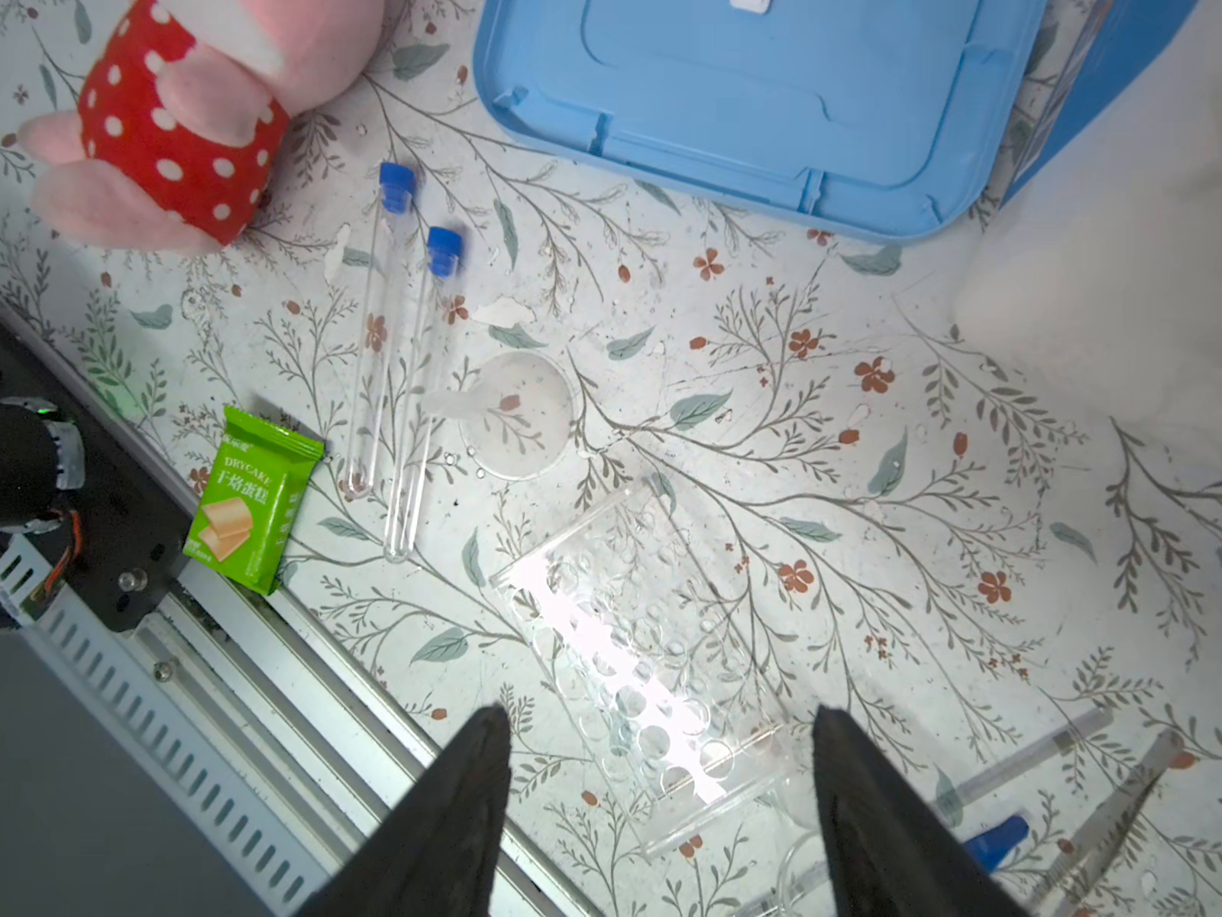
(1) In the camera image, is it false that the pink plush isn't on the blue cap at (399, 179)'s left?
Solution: Yes.
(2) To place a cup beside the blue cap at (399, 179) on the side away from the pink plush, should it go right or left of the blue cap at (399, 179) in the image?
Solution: Right.
